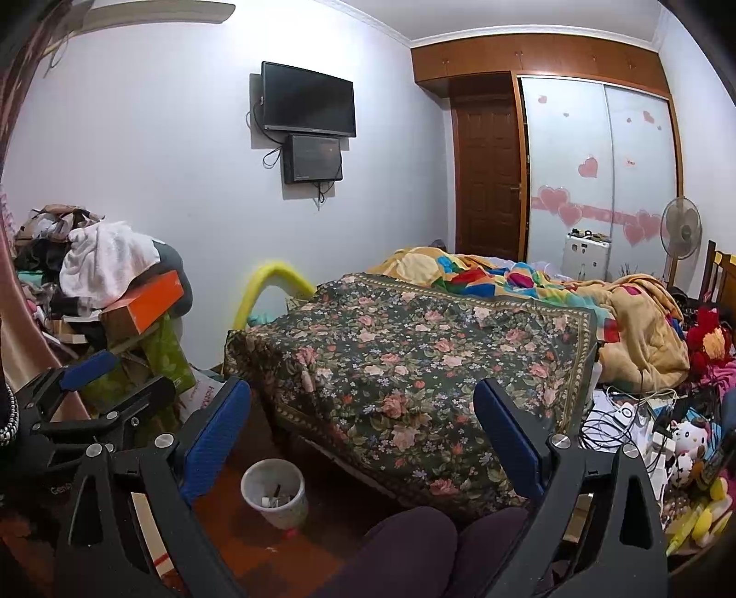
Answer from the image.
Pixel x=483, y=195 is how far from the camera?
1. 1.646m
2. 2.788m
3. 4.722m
2. 2.788m
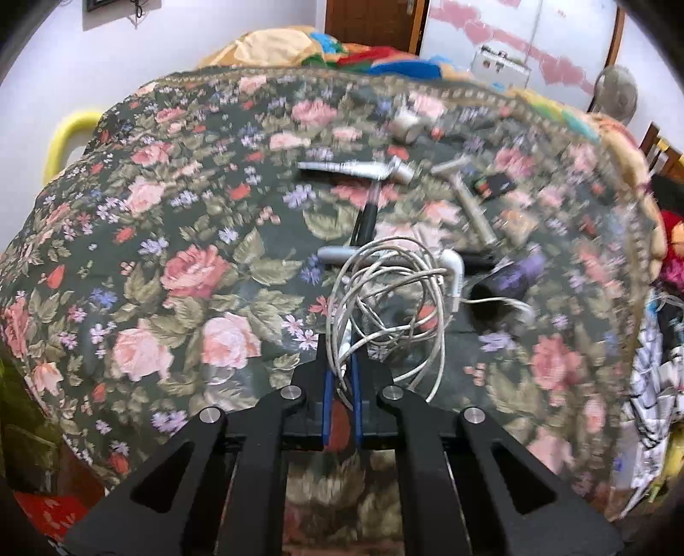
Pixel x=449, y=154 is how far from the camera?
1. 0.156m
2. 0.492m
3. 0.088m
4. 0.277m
4. 0.277m
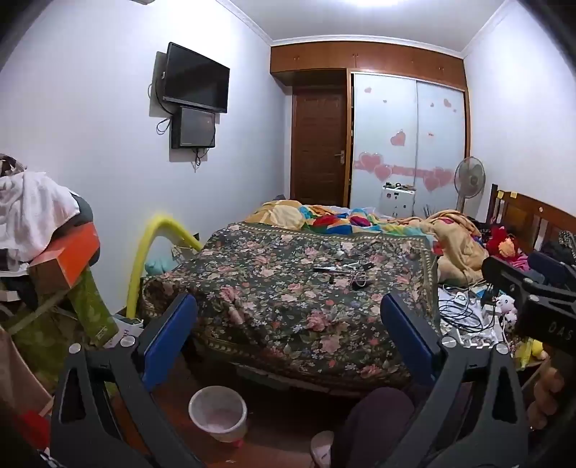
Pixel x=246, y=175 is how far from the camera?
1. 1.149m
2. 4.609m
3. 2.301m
3. 2.301m
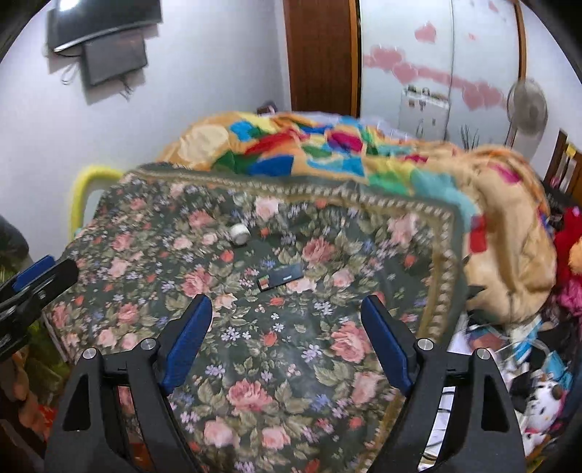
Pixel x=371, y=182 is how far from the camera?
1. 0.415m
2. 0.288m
1. 0.415m
